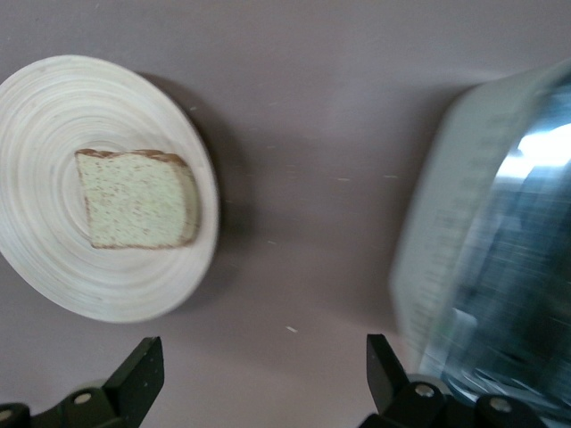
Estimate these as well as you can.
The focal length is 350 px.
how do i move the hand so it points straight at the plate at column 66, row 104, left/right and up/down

22.8 centimeters to the left, 15.5 centimeters up.

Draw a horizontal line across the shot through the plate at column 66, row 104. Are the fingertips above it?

No.

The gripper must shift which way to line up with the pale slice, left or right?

Left.

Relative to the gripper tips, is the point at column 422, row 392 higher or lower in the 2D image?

Lower.

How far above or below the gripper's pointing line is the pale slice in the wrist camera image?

6.0 centimeters up.

